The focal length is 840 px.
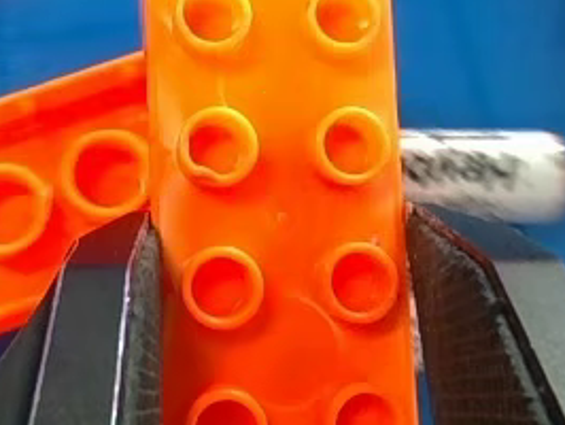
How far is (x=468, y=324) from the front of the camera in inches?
3.19

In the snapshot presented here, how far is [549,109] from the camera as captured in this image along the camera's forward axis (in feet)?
0.528

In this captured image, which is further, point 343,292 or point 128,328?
point 343,292

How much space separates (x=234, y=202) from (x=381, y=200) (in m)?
0.017

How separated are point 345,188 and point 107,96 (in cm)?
4.5

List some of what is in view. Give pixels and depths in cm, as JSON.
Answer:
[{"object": "battery", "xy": [483, 171], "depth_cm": 14.3}, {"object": "orange eight-stud brick", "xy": [281, 226], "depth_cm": 9.5}]

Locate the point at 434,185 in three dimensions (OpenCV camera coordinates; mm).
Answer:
(24, -5, 141)

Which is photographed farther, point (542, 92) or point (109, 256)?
point (542, 92)

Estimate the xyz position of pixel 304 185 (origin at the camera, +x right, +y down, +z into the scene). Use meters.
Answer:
(0.002, -0.003, 0.097)

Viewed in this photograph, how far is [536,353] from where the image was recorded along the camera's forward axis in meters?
0.071

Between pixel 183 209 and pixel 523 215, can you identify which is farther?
pixel 523 215

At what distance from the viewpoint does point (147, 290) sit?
0.085m

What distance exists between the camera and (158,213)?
0.310 ft

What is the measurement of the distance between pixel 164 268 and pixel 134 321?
0.066 ft

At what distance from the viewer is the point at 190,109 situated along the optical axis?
3.76 inches

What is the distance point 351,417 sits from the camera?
9.7 centimetres

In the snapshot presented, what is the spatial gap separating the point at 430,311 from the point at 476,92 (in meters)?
0.077

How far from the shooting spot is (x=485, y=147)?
0.473 ft
